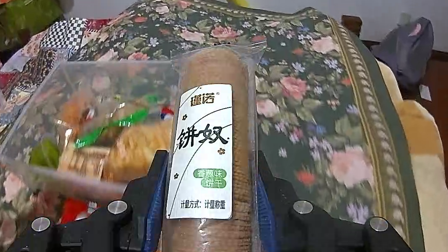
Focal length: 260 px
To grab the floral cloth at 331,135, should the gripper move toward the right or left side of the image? right
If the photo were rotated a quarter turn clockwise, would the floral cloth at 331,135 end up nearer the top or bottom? bottom
